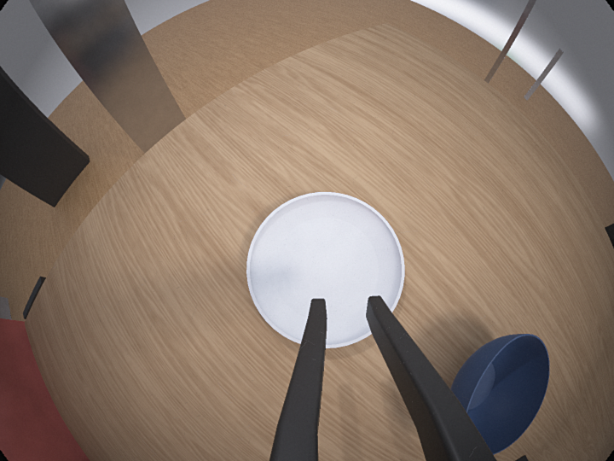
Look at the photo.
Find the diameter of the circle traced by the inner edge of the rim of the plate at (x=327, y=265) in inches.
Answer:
5.5
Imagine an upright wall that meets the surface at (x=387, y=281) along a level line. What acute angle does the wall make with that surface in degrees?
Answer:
69
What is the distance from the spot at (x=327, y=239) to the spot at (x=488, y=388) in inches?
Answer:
10.1
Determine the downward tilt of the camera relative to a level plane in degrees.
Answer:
72
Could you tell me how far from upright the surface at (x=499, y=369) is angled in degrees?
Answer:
50
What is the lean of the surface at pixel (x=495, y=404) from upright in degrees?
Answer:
44
